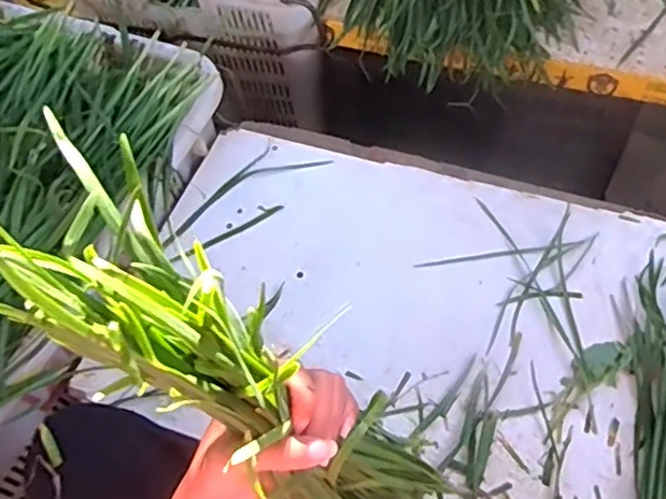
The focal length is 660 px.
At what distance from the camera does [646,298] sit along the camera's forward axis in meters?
0.66

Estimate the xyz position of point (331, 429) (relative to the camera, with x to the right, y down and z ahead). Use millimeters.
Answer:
(0, 93, 343)

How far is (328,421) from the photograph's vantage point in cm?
34.2

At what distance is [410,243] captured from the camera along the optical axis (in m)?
0.74

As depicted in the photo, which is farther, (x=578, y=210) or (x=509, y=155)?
(x=509, y=155)

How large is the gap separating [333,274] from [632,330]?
1.037 feet

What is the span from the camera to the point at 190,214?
0.78 metres

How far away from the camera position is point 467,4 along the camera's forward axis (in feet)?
2.79

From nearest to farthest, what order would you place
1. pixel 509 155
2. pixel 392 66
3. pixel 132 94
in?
1. pixel 132 94
2. pixel 392 66
3. pixel 509 155

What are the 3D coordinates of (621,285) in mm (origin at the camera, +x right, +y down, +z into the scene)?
(306, 38, 673)

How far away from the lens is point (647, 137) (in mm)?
1107

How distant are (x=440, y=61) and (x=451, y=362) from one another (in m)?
0.42

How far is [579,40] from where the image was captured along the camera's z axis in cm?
85.2

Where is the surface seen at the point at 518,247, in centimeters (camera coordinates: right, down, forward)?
(20.6, -0.2, 71.3)

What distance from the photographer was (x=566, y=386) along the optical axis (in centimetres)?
62.5

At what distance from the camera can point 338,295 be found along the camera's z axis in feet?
2.31

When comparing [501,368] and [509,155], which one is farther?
[509,155]

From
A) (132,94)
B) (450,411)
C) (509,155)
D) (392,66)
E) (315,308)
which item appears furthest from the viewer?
(509,155)

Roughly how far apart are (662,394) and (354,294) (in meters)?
0.32

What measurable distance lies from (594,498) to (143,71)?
2.147 feet

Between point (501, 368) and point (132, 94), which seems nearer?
point (501, 368)

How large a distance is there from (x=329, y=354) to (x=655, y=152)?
76.6 cm

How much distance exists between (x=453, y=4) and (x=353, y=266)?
392 mm
